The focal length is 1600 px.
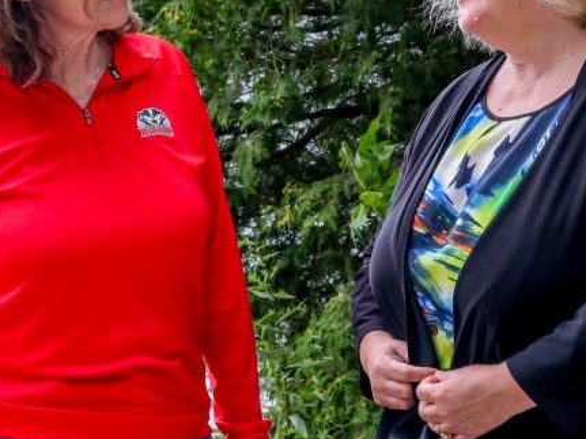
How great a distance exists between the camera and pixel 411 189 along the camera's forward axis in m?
2.29

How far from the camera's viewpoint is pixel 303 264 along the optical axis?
29.9ft

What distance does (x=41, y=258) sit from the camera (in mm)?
2156

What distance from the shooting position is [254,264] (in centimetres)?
916

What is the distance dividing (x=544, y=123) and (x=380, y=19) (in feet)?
20.3

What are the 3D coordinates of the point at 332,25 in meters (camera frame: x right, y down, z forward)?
(0.22, -1.08, 8.89)

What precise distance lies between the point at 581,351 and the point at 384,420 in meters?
0.43

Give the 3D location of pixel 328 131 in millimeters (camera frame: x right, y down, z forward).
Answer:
(199, -503, 9163)

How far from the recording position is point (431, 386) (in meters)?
2.11

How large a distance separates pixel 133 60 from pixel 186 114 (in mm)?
114

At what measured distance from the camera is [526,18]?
2.18m

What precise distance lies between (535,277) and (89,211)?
0.60m

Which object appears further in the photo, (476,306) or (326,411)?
(326,411)

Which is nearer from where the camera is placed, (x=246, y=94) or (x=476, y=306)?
(x=476, y=306)

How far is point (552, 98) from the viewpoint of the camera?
2.13 metres

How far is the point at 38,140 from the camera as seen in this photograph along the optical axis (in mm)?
2210

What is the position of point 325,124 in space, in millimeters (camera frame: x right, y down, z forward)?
(185, -544, 9198)

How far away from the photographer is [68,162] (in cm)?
222

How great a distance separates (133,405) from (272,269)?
647 cm

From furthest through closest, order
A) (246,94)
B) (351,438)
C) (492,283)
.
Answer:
(246,94) → (351,438) → (492,283)

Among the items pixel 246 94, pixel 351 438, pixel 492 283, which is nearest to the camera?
pixel 492 283

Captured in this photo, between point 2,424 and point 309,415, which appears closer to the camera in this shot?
point 2,424

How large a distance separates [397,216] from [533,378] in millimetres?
359
